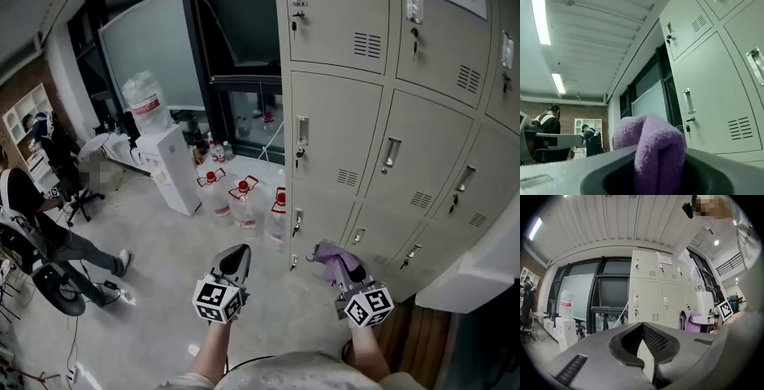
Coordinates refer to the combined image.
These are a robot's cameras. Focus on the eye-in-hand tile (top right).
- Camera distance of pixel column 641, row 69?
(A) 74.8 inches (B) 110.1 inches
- (B) 110.1 inches
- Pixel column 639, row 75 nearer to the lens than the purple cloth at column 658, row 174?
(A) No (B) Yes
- (A) No
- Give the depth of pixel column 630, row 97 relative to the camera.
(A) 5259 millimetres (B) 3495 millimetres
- (B) 3495 millimetres
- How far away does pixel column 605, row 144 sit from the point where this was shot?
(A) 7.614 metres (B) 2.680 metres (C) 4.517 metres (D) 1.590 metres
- (C) 4.517 metres
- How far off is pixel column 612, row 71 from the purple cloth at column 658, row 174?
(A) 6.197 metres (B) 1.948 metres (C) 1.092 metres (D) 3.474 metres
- (D) 3.474 metres
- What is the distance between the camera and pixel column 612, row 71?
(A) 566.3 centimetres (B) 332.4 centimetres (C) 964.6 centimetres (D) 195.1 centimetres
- (B) 332.4 centimetres
